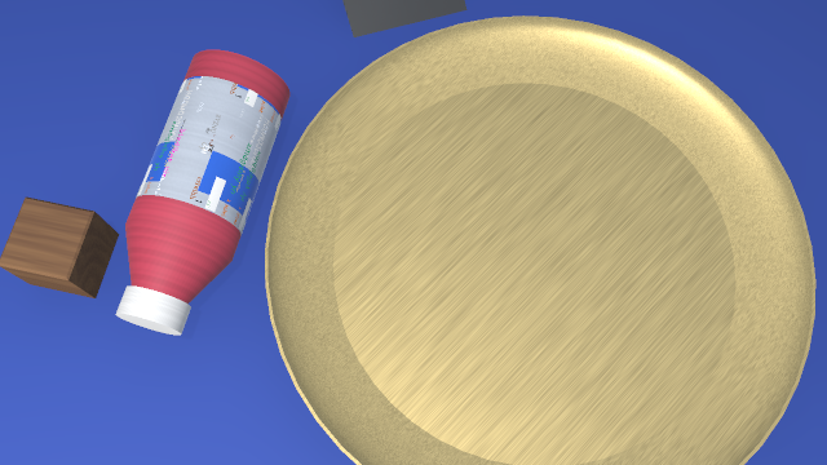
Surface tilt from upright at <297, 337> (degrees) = 61
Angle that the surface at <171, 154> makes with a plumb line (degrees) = 68
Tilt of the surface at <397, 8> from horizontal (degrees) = 24
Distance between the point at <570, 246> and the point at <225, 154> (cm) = 17
